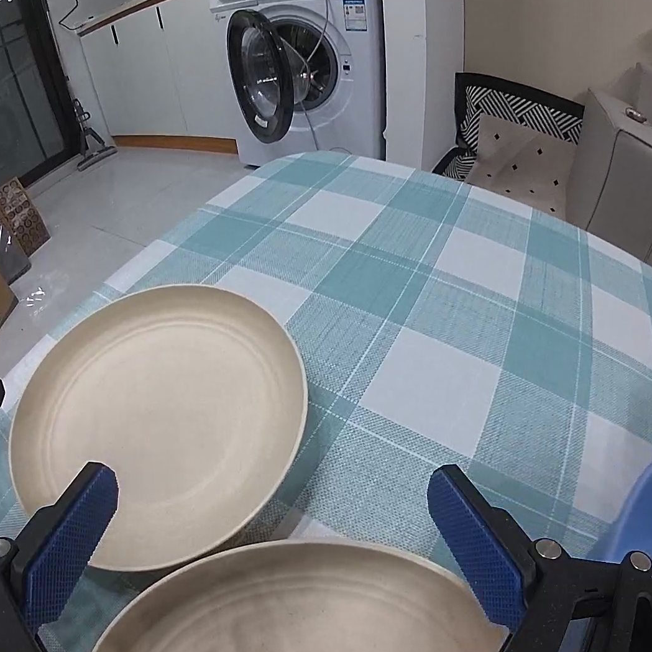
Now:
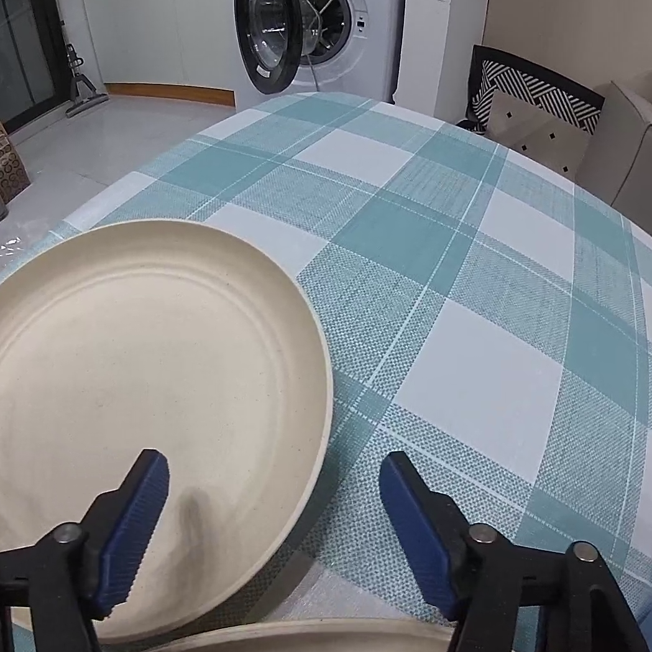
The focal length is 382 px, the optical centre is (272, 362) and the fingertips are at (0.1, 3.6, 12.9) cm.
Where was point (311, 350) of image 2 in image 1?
[294, 372]
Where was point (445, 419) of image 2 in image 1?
[399, 415]
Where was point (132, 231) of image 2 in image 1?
[159, 294]
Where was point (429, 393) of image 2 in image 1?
[387, 397]
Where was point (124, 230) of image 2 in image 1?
[153, 294]
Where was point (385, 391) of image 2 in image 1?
[352, 398]
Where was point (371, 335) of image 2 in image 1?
[343, 359]
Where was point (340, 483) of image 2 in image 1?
[320, 461]
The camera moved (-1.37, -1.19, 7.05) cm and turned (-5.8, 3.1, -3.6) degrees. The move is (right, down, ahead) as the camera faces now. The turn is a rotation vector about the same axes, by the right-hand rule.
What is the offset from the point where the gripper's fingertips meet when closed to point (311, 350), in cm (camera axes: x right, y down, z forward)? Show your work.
In image 1: (294, 372)
Lens distortion: small
With the camera's turn undone = (294, 372) rotated by (5.8, -3.1, 3.6) degrees = (274, 334)
Shift in x = 274 - 311 = -37 px
Pixels from centre = 274 - 272 = 2 px
Depth = (focal length × move right - pixels from centre × move ahead) / shift = (382 × (-1.37) - 2 × 7.05) / (-37) = (-523.34 - 14.1) / (-37) = -537.44 / (-37) = 14.5 cm
Right of the camera = (x - centre x) × depth / focal length = (311 - 272) × 14.5 / 382 = 1.5 cm
Down from the camera = (y - centre y) × depth / focal length = (350 - 362) × 14.5 / 382 = -0.5 cm
Offset = (right, down, depth) - fingertips = (1.5, -0.5, 14.5) - (0.1, 3.6, 12.9) = (1.4, -4.1, 1.6) cm
Would the fingertips close on that exact spot? no
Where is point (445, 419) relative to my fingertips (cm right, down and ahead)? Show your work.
In image 1: (399, 415)
Lens distortion: too large to triangulate
Depth ≈ 15.0 cm
Right of the camera ≈ 7.4 cm
Down from the camera ≈ 2.4 cm
Offset = (right, down, depth) - fingertips = (7.4, 2.4, 15.0) - (0.1, 3.6, 12.9) = (7.3, -1.2, 2.1) cm
Would the fingertips close on that exact spot? no
